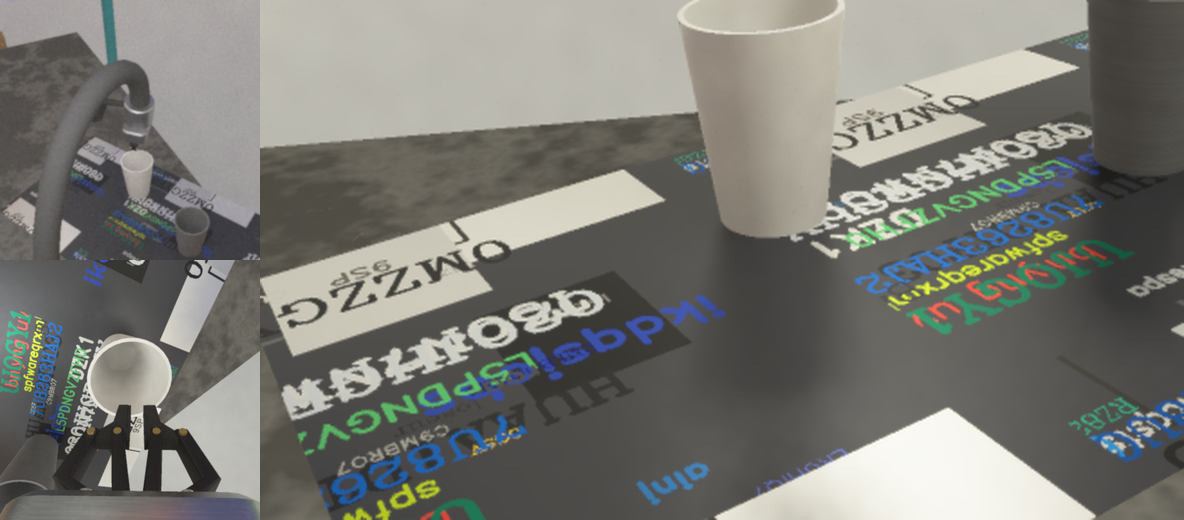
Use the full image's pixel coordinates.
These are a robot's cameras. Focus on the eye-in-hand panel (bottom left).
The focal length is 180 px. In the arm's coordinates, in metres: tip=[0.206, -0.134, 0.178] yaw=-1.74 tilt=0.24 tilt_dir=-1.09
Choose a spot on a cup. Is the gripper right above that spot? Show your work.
Cup: at (128, 375)
Going straight down, the gripper lands at: (117, 354)
Gap right in the image ≈ 0.014 m
Gap up in the image ≈ -0.026 m
Image right, in the arm's axes = (cos(yaw), sin(yaw)) = (cos(-1.74), sin(-1.74)) = (-0.168, -0.986)
Image up, in the arm's axes = (-sin(yaw), cos(yaw)) = (0.986, -0.168)
Move = gap right × image right + gap up × image up = 0.014 × (-0.168, -0.986) + (-0.026) × (0.986, -0.168) = (-0.028, -0.009) m
Goal = tip + move = (0.206, -0.134) + (-0.028, -0.009) = (0.178, -0.143) m
Length of the move = √((-0.028)² + (-0.009)²) = 0.029 m
Lined up (within 0.02 m)? 0.029 ≥ 0.02, so no
